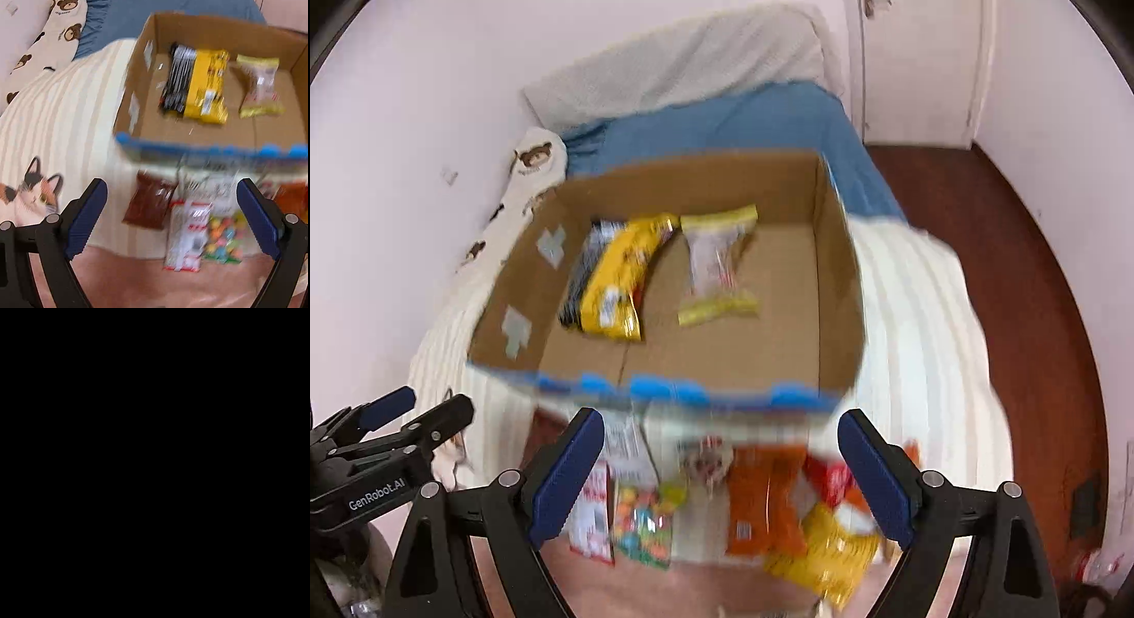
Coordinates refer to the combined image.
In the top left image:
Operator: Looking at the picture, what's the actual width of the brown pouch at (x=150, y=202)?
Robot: around 2.2 inches
